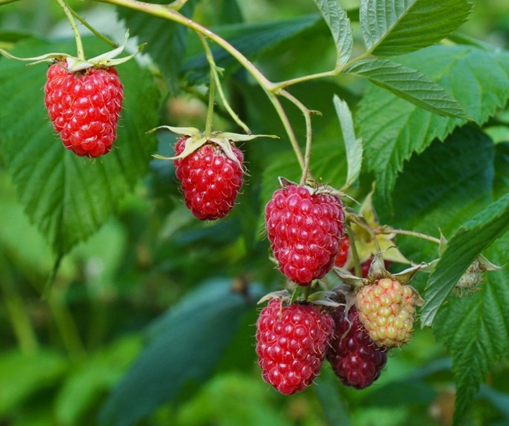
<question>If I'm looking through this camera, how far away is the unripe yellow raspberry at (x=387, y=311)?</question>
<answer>about 26.3 centimetres</answer>
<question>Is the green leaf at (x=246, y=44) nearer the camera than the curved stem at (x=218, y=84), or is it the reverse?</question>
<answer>the curved stem</answer>
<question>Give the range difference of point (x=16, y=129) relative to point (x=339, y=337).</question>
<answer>about 5.2 centimetres</answer>
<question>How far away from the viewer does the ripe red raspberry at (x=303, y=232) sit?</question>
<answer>about 26.4 centimetres</answer>
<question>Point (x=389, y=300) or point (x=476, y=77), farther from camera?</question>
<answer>point (x=476, y=77)</answer>
